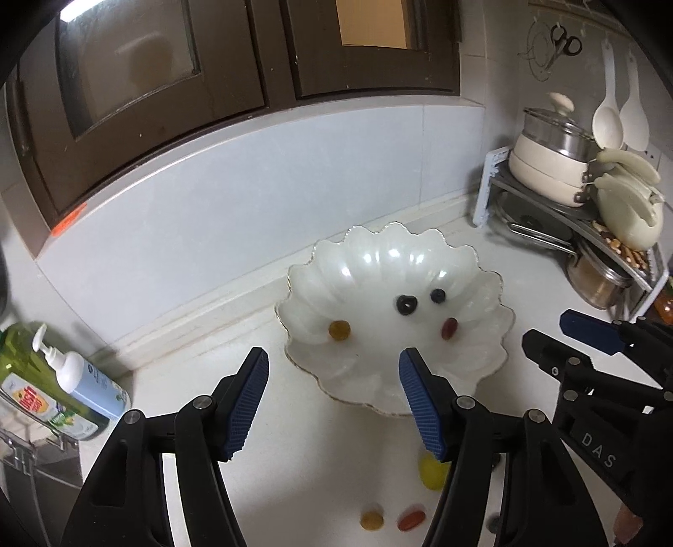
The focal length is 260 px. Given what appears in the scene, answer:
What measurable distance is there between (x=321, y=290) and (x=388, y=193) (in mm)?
190

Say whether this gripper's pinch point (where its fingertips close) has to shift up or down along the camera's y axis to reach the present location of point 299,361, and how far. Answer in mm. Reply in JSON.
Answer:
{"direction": "down", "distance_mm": 43}

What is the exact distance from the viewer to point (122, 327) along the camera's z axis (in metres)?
0.29

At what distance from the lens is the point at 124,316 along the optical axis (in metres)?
0.28

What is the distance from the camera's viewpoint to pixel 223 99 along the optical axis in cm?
24.3

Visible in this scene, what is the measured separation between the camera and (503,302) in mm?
344

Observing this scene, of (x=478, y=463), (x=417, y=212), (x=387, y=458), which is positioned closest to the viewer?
(x=478, y=463)

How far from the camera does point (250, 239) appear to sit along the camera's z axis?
32.6 centimetres

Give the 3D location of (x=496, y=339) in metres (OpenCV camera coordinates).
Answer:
(0.186, 0.062, 0.250)

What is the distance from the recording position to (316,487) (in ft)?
0.70

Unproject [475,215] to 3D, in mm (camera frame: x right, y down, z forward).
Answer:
(281, -139, 445)

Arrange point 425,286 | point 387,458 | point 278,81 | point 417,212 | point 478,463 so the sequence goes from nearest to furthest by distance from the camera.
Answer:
point 478,463
point 387,458
point 278,81
point 425,286
point 417,212

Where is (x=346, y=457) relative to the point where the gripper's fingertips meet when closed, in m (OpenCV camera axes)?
(0.014, 0.150, 0.104)

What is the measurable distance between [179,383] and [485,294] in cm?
44.4

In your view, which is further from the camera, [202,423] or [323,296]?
[323,296]

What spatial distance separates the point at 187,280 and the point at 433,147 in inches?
17.12

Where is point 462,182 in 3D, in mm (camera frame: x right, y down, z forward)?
(270, -216, 462)

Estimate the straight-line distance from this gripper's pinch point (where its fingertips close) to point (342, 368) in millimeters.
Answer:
174

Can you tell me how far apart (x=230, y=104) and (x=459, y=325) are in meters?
0.42

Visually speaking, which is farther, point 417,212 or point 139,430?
point 417,212

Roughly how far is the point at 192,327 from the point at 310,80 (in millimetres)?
396

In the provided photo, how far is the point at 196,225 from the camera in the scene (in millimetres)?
274

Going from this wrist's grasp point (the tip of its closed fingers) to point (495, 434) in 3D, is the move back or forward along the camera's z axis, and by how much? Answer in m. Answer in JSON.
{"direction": "back", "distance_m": 0.071}

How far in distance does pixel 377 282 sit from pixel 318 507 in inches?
12.33

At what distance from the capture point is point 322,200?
344mm

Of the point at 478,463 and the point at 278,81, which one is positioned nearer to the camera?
the point at 478,463

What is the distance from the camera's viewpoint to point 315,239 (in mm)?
380
